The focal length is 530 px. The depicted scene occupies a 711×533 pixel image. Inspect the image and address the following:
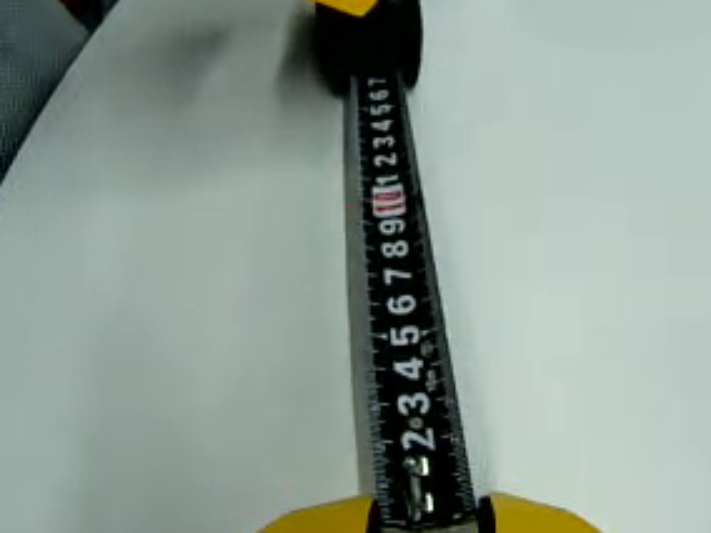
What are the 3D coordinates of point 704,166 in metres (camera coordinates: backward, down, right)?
(-0.182, -0.040, 0.143)

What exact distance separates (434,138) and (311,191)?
54 millimetres

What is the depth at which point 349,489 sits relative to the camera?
0.457ft

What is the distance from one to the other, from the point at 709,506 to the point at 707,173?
13.4cm

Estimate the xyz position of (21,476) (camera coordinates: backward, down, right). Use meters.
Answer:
(-0.150, 0.075, -0.121)

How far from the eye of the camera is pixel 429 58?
241 millimetres

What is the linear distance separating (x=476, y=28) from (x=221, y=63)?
137 mm

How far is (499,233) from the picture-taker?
0.179m

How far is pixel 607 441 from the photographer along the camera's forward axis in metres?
0.134

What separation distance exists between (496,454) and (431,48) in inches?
7.63

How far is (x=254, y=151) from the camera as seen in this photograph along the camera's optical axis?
0.220 m

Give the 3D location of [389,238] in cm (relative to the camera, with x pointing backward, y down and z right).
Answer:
(-15.7, -0.8, 1.0)

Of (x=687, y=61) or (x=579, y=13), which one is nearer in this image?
(x=687, y=61)

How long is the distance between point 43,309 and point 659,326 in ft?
0.746

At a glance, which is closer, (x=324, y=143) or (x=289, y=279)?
(x=289, y=279)

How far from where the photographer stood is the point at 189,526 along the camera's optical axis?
0.138 meters

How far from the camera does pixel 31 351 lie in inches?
7.03

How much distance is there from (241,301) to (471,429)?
86mm

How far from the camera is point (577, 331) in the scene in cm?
15.4

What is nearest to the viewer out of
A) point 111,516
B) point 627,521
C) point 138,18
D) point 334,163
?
point 627,521

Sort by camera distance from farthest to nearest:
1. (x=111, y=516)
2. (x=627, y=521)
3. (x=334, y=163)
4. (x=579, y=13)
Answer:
(x=579, y=13), (x=334, y=163), (x=111, y=516), (x=627, y=521)

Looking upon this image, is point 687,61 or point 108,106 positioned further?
point 108,106

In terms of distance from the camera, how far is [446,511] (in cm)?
10.9
